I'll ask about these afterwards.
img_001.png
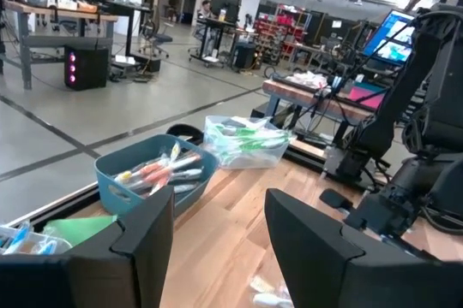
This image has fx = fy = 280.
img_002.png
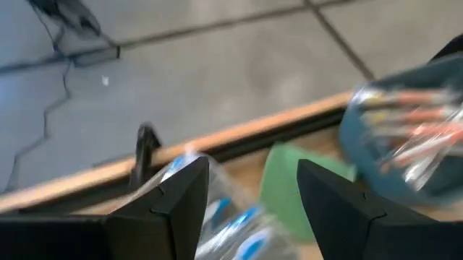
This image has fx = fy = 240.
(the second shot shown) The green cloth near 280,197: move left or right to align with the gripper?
left

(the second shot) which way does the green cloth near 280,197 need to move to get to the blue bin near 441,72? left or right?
right

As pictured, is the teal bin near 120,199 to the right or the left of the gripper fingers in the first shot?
left

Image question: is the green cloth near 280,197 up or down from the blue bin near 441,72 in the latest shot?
down

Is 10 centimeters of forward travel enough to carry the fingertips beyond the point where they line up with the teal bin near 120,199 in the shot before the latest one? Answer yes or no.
no

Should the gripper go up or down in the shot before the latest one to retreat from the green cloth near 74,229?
up

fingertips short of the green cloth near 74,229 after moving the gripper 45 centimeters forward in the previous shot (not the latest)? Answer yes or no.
no

